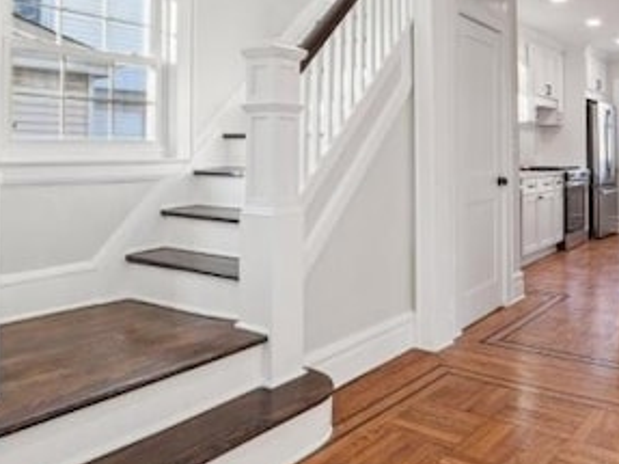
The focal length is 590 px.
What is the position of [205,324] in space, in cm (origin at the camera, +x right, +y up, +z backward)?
(-40, -36, -259)

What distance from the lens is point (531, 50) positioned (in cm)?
627

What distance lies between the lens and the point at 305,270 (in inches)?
103

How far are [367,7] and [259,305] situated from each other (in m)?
1.60

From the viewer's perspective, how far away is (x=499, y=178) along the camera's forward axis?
3.81 metres

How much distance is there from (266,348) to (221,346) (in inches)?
7.2

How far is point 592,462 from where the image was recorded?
208 centimetres

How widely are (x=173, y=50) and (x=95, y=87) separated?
45cm

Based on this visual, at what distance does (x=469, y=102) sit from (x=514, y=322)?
1.42 metres

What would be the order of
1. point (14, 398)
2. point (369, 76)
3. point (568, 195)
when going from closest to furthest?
point (14, 398), point (369, 76), point (568, 195)

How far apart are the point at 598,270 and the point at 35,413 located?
483 cm

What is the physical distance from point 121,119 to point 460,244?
2004 millimetres

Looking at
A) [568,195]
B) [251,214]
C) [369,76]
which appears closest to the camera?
[251,214]

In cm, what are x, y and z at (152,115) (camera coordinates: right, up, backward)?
(-84, 66, -338)

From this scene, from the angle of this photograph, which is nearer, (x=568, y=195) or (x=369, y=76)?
(x=369, y=76)

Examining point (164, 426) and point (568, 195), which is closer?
point (164, 426)

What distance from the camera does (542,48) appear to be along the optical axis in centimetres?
655

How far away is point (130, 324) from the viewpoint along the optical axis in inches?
105

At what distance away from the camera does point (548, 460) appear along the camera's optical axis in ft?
6.95

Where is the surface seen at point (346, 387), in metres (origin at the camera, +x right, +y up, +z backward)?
(0.19, -0.71, -2.87)

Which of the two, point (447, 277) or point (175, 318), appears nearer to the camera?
point (175, 318)

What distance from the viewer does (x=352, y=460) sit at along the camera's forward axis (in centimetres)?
221

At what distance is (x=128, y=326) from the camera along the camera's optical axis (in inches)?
104
